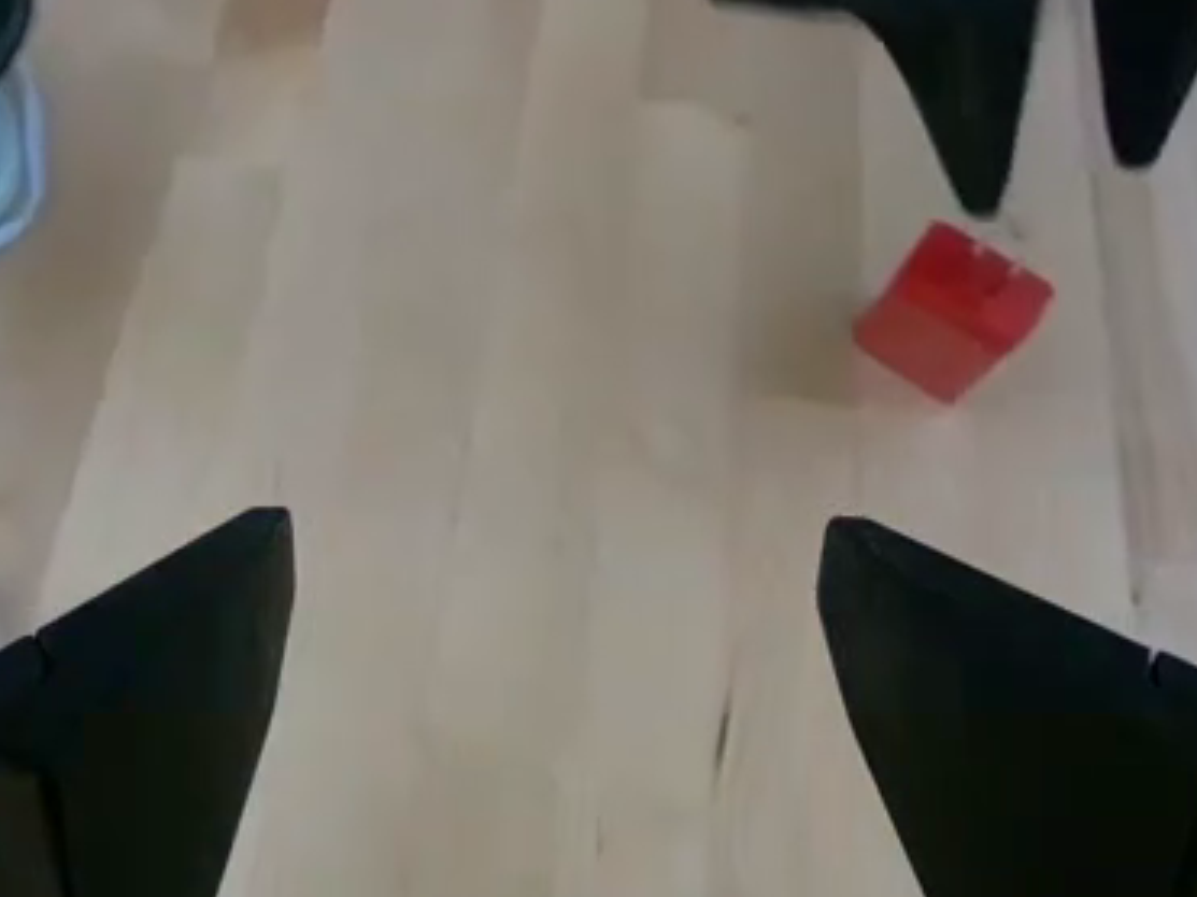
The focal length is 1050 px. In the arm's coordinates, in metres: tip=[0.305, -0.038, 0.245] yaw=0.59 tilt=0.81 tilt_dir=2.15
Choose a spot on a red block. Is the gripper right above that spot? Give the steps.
Red block: pixel (950, 321)
Spot straight below the gripper: (481, 784)
Error right in the picture ≈ 0.159 m
Error up in the picture ≈ 0.142 m
Picture right, in the arm's axes = (cos(yaw), sin(yaw)) = (cos(0.59), sin(0.59)) = (0.831, 0.556)
Picture up, in the arm's axes = (-sin(yaw), cos(yaw)) = (-0.556, 0.831)
Move = error right * picture right + error up * picture up = 0.159 * (0.831, 0.556) + 0.142 * (-0.556, 0.831) = (0.053, 0.206) m
Goal = tip + move = (0.305, -0.038) + (0.053, 0.206) = (0.358, 0.168) m
Distance to move = sqrt(0.053^2 + 0.206^2) = 0.213 m
Lined up (within 0.02 m)? 0.213 >= 0.02, so no
